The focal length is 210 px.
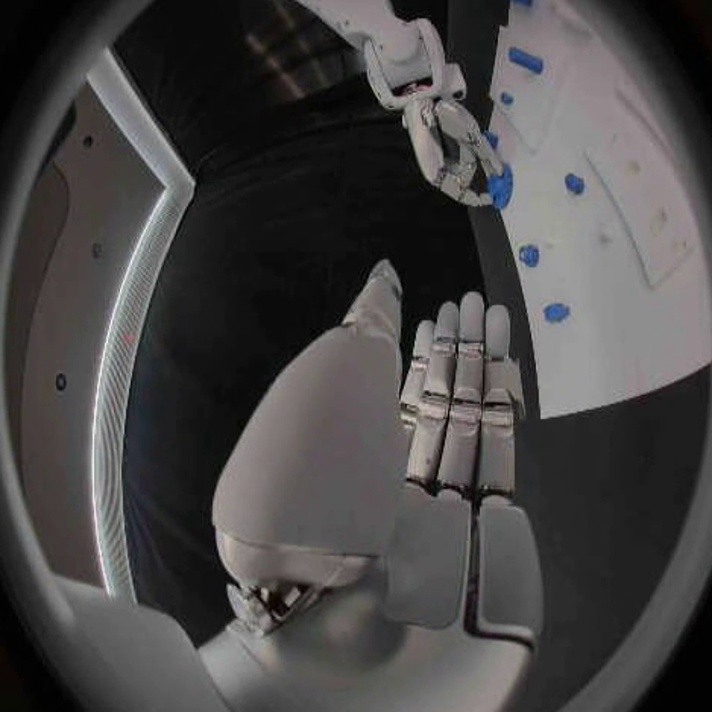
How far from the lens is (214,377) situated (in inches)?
27.29

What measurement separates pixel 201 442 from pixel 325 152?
1.31 m

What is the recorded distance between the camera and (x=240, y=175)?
3.496ft

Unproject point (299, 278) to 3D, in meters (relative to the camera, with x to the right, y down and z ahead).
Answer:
(-0.213, -0.235, 0.747)

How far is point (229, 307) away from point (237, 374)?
0.25m

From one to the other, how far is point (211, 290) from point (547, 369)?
113.3 cm

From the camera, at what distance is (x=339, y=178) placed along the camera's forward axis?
0.88 metres

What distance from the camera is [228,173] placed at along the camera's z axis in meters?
1.11

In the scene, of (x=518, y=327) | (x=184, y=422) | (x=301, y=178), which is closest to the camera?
(x=518, y=327)

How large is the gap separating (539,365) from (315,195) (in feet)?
3.33

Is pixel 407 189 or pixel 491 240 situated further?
pixel 407 189

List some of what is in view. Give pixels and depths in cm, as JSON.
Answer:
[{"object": "gear", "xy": [497, 185], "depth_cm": 23.4}]

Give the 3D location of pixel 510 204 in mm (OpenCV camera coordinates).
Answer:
(232, -185, 226)

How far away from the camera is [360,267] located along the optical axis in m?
0.72

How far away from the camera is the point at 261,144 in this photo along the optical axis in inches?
43.06

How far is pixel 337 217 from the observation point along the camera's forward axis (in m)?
0.80

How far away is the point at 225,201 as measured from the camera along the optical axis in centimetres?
101.2

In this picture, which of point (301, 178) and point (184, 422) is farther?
point (301, 178)
